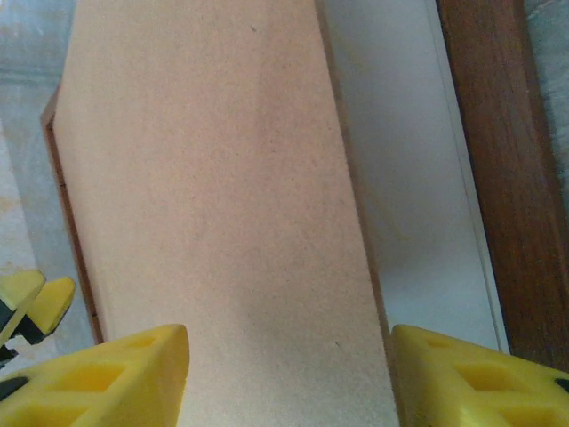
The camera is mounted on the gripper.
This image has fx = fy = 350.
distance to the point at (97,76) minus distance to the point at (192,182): 2.6 in
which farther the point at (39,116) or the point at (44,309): the point at (39,116)
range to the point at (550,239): 3.7 in
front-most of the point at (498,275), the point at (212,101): the point at (498,275)
